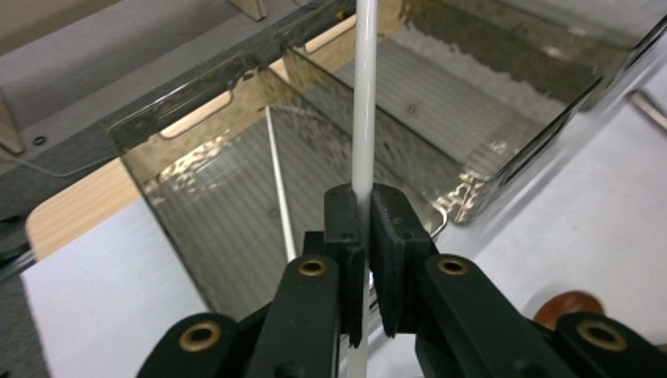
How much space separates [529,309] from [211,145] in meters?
0.337

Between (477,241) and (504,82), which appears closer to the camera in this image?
(477,241)

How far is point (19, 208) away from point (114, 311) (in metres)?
1.320

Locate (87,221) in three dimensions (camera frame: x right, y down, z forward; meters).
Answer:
(-0.266, 0.034, 0.367)

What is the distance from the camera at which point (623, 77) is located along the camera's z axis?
0.367 metres

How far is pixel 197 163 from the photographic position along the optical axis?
366 mm

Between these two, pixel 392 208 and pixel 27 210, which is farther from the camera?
pixel 27 210

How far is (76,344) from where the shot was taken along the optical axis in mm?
280

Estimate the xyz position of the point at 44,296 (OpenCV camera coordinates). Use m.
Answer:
(-0.260, 0.097, 0.305)

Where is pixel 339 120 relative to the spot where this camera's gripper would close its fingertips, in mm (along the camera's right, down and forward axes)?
(-3, -79, 241)

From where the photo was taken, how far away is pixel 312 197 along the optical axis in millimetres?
327

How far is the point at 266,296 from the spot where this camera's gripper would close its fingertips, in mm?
196

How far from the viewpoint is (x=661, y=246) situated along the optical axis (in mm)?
272

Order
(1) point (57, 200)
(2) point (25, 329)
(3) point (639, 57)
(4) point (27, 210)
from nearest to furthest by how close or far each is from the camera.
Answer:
(3) point (639, 57), (1) point (57, 200), (2) point (25, 329), (4) point (27, 210)

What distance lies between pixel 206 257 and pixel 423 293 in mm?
275

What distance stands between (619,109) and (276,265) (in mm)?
377

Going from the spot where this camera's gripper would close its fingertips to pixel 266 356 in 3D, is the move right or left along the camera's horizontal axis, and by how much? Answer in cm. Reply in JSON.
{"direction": "left", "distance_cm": 1.9}

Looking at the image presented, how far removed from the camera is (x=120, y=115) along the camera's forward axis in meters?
1.431

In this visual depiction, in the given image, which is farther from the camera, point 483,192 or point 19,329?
point 19,329

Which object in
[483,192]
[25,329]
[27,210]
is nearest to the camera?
[483,192]

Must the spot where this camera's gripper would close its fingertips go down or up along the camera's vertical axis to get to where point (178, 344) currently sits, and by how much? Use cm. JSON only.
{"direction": "down", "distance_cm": 1.7}

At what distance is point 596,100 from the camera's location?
34.2 centimetres

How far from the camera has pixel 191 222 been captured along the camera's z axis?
327mm

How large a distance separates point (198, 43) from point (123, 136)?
1.550m

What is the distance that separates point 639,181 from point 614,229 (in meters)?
0.060

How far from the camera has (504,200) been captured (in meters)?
0.308

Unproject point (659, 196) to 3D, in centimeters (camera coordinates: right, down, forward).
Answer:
(28.4, 0.6, 29.4)
